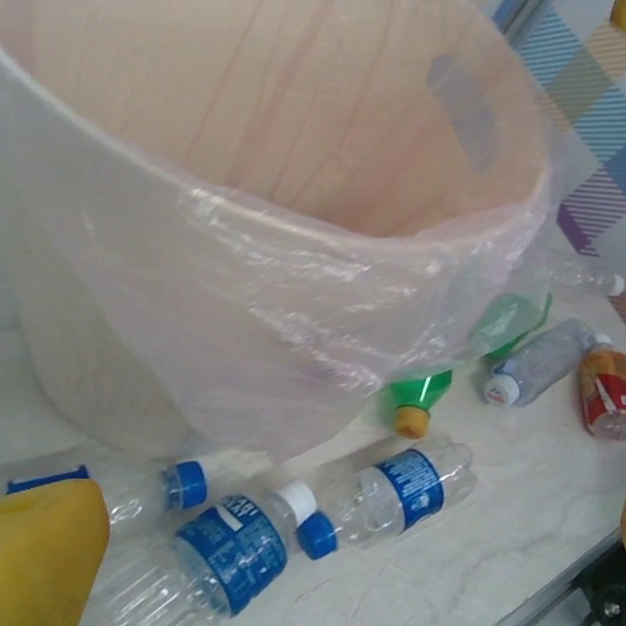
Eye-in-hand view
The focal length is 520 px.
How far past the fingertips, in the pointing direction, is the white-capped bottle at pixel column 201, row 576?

That'd be 13.7 cm.

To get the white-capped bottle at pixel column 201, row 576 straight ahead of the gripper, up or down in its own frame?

Go down.

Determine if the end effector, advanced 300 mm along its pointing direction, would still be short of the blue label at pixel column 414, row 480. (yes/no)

no

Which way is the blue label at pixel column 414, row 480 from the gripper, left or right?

Right!

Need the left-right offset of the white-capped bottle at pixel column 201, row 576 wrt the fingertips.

9.4 cm left, approximately.

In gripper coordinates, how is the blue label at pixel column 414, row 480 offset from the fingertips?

You'd move 4.3 cm right, 22.0 cm down and 23.3 cm forward.

